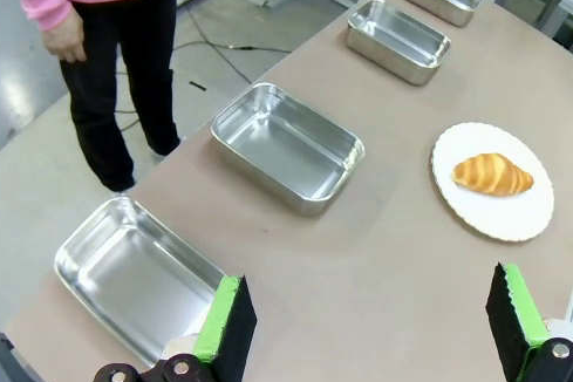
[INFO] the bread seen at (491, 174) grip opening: 6.8 centimetres.
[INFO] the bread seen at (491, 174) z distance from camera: 61.1 centimetres.
